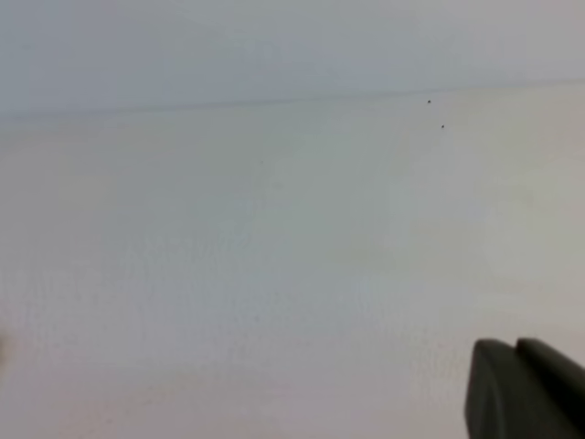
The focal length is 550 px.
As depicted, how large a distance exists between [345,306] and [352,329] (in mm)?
19

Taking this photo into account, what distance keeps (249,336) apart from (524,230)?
0.762ft

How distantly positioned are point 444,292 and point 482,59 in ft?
1.117

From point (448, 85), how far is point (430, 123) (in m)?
0.085

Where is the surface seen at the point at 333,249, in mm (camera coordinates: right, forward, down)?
(36, 397, 10)

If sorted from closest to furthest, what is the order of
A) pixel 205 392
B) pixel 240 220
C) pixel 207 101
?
1. pixel 205 392
2. pixel 240 220
3. pixel 207 101

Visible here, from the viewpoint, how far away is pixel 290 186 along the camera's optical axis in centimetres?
45.7

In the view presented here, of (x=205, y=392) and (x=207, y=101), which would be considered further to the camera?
(x=207, y=101)

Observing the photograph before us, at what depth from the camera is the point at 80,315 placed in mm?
333

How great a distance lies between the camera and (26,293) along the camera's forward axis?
0.343 meters

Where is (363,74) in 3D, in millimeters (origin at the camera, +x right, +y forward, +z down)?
(88, 606, -175)

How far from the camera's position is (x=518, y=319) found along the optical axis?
1.157 ft

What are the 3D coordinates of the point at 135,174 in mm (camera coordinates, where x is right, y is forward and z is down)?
(-120, 457, -50)

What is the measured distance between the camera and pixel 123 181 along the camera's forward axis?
1.467 feet

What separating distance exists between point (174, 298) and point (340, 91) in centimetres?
34.5

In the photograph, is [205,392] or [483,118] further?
[483,118]

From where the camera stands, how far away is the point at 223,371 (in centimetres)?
30.8

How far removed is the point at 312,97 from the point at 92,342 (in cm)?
37.3

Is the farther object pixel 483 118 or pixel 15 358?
pixel 483 118

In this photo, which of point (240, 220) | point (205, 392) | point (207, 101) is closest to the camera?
point (205, 392)

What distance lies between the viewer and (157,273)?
0.366 meters

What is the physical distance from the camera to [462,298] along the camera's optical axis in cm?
36.4

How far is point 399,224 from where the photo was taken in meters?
0.423
